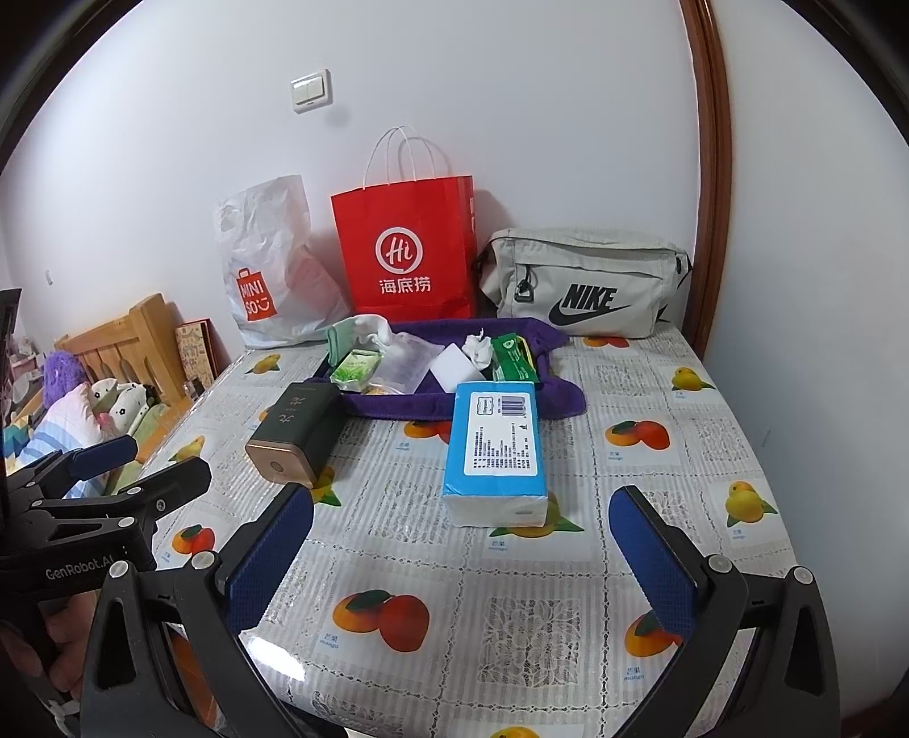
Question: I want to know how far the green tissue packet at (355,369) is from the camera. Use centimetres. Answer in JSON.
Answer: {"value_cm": 50.1}

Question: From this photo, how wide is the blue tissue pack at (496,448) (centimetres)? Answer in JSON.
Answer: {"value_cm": 8.8}

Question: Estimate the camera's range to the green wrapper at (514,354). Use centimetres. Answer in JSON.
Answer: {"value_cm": 47.5}

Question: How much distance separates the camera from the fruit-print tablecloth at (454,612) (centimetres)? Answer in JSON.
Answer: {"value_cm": 24.6}

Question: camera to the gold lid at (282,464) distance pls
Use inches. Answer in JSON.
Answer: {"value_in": 13.5}

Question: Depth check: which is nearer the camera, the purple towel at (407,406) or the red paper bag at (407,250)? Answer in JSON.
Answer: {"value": "purple towel"}

